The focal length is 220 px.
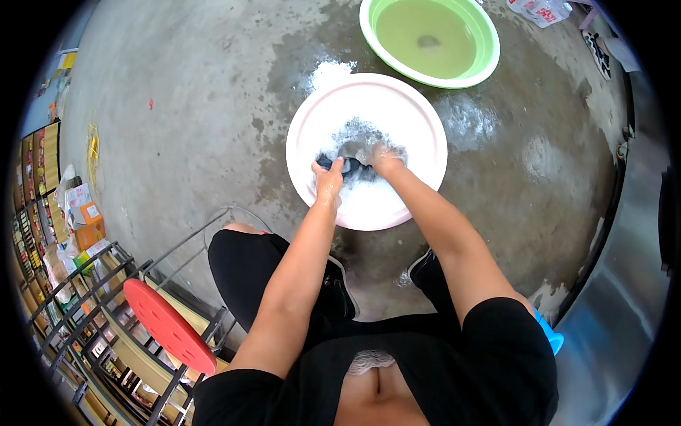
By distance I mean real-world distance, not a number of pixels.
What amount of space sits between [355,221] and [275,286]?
0.819 feet

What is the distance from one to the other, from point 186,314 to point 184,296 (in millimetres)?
266

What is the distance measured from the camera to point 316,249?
37.2 cm

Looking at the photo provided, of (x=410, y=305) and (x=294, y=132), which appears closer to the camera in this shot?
(x=294, y=132)

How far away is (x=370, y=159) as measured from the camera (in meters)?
0.486

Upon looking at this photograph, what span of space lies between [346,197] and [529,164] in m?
0.603

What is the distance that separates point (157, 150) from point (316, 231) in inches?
33.54

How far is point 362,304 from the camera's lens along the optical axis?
76.5 cm

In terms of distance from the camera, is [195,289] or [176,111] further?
[195,289]

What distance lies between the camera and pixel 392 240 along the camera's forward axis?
652 millimetres

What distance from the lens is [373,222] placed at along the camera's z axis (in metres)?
0.507

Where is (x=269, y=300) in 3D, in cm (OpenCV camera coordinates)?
(-11.9, 12.7, 31.8)

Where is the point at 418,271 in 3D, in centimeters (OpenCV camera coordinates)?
(22.6, 15.5, 63.0)

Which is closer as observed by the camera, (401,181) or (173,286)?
(401,181)

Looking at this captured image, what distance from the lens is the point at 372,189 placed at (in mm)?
511

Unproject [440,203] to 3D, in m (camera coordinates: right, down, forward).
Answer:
(0.167, -0.029, 0.355)

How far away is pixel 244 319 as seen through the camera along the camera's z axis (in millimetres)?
386

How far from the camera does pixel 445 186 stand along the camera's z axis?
0.568 metres

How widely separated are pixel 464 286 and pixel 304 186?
38.4 centimetres

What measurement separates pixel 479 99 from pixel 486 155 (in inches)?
6.55

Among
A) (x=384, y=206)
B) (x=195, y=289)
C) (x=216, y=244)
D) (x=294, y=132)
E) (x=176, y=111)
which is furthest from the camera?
(x=195, y=289)

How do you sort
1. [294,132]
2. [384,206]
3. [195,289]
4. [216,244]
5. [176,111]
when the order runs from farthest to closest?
[195,289]
[176,111]
[384,206]
[294,132]
[216,244]

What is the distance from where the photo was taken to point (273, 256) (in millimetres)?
407
